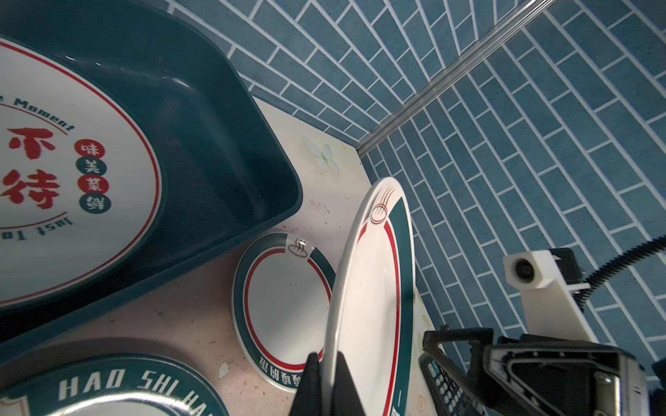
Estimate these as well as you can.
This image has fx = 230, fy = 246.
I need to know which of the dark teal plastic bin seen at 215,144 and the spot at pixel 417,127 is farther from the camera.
The spot at pixel 417,127.

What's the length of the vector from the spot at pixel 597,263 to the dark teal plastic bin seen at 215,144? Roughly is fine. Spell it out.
Seventy-five centimetres.

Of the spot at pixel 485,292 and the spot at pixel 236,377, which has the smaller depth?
The spot at pixel 236,377.

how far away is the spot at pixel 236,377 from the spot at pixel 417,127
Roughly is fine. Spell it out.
Seventy-four centimetres.

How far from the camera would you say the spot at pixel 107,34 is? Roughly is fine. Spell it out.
Twenty-three centimetres.

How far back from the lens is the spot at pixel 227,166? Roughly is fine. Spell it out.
Thirty-two centimetres.

